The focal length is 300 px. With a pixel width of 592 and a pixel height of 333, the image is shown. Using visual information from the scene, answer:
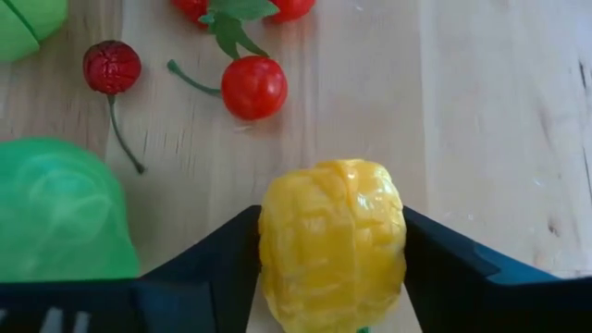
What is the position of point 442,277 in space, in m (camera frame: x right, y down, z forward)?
(0.035, 0.026, 0.073)

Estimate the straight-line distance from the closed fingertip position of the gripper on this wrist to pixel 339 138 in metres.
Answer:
0.038

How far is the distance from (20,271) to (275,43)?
0.118 m

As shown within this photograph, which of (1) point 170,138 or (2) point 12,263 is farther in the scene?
(1) point 170,138

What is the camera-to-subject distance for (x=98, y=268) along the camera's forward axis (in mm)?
88

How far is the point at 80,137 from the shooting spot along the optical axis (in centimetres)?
12.4

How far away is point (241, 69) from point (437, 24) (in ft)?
0.319

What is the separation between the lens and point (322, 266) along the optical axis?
7.9 cm

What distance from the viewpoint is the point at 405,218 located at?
9.2cm

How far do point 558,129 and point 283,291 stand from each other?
0.144m

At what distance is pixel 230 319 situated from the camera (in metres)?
0.072

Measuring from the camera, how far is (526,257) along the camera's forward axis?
4.96 inches

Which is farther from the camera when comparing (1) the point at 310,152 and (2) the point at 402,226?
(1) the point at 310,152

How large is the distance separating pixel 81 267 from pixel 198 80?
8.3cm

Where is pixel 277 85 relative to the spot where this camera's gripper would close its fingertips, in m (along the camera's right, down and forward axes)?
(-0.019, -0.049, 0.003)

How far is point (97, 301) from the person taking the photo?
0.036 metres

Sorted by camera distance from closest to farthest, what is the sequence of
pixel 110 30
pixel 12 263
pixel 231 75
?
pixel 12 263, pixel 231 75, pixel 110 30

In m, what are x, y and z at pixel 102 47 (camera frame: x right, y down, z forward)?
(-0.077, -0.047, 0.116)

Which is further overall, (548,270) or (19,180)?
(548,270)

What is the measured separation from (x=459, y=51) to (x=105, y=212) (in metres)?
0.157

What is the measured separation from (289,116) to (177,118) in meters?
0.048

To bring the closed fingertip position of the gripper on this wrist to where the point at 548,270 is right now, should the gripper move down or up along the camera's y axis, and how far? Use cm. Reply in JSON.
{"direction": "down", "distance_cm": 2.5}

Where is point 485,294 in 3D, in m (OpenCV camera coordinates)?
(0.036, 0.025, 0.059)

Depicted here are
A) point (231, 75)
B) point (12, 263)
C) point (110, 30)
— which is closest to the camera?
point (12, 263)

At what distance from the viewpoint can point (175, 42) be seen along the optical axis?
133 millimetres

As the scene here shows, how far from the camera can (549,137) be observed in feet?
0.443

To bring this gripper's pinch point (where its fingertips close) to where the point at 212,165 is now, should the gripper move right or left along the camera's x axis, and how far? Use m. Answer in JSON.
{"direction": "left", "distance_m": 0.047}
